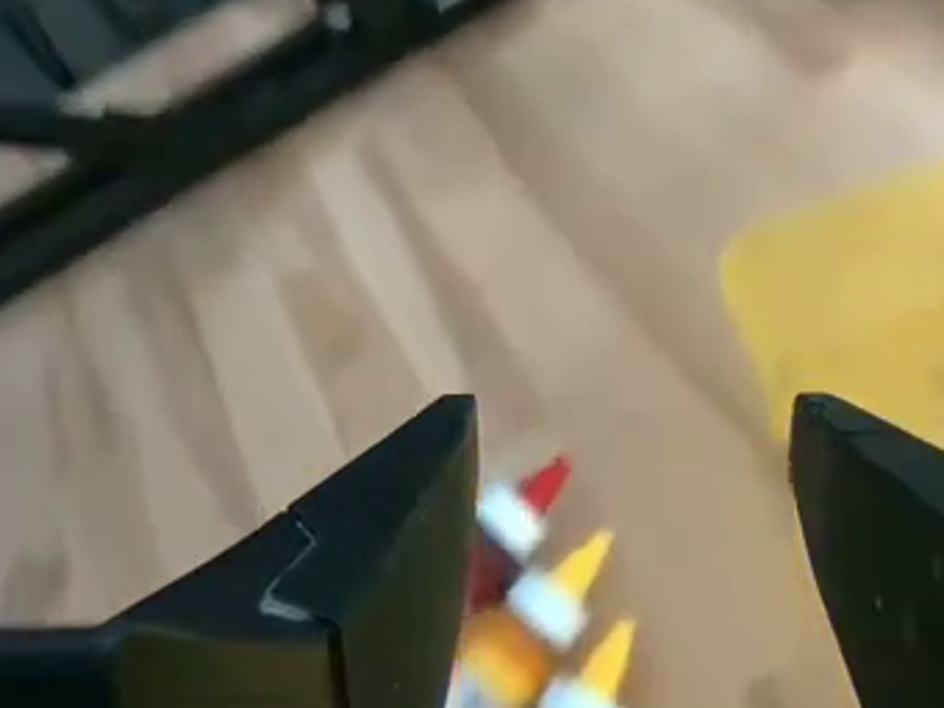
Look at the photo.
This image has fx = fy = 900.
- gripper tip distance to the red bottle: 22.7 centimeters
